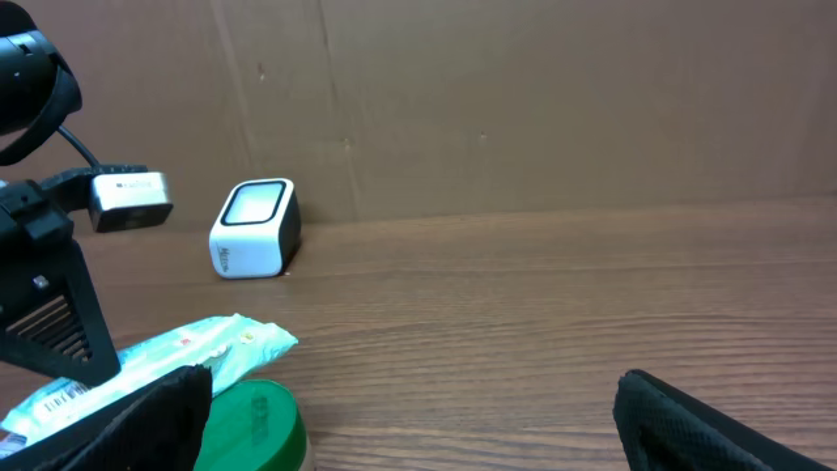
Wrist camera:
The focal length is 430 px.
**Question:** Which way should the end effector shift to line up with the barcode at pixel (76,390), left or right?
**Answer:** left

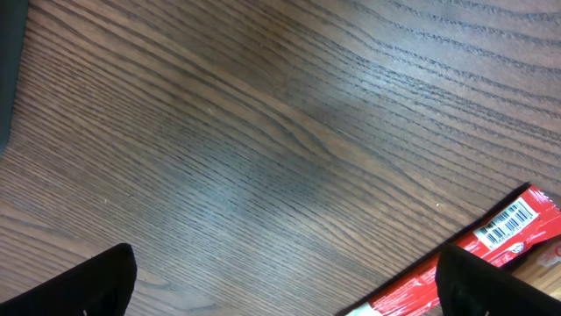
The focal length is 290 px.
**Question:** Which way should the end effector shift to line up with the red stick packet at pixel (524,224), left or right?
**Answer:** right

